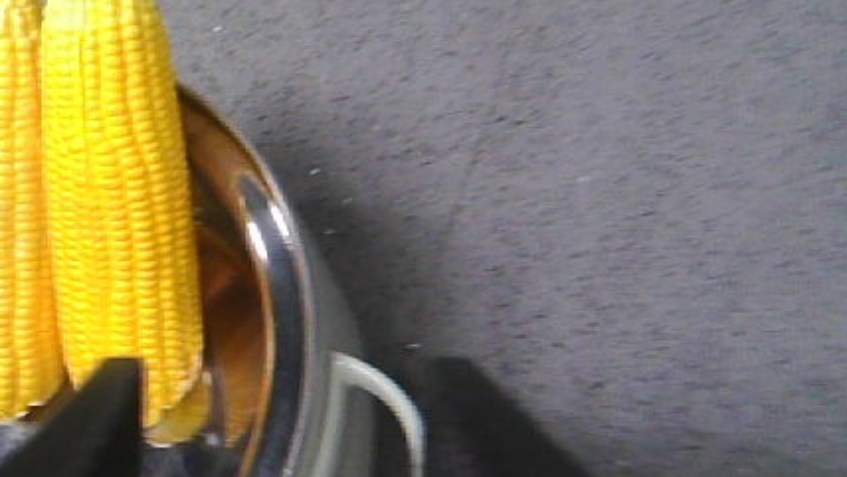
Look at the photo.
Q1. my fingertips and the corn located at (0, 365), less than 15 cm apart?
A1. no

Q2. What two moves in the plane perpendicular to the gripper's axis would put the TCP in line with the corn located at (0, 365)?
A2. left by 10.1 cm, then down by 11.6 cm

